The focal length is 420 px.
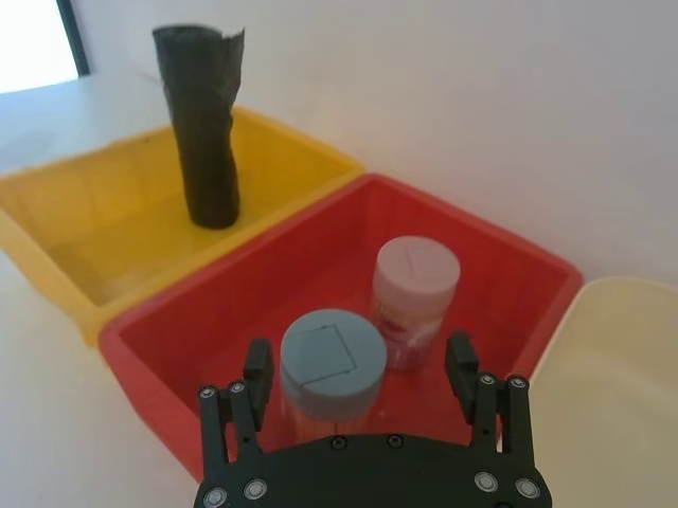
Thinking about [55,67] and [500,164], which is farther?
[55,67]

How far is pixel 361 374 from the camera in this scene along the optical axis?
18.8 cm

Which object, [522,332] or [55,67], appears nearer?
[522,332]

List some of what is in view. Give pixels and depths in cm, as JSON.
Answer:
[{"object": "pale lid", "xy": [415, 277], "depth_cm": 23.9}, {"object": "garbage bag", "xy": [207, 127], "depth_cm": 31.4}, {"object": "blue-lidded jar", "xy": [331, 365], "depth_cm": 18.8}]

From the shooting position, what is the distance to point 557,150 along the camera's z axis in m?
0.322

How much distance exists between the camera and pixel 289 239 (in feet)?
0.955

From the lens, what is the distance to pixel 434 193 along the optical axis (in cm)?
40.5

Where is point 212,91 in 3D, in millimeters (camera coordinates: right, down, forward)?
(-90, -115, 297)

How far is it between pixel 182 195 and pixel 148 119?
0.642ft

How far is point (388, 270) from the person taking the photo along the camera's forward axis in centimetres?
24.2

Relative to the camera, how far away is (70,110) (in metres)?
0.541

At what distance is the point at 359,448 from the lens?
109 millimetres

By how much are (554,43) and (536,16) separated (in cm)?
2.3

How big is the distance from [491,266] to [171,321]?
0.222m

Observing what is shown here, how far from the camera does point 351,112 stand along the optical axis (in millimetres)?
419

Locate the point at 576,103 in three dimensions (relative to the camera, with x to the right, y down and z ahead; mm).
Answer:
(172, -109, 299)

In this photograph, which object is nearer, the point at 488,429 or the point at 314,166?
the point at 488,429

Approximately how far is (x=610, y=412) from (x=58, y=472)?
0.337 meters
